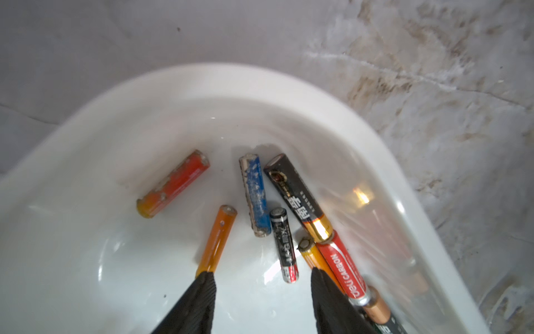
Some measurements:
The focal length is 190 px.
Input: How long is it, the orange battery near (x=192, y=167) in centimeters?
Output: 4.7
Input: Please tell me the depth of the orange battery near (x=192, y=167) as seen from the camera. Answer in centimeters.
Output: 9.8
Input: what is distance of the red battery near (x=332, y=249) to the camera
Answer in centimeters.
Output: 10.7
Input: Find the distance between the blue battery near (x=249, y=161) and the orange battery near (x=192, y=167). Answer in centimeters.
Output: 3.0
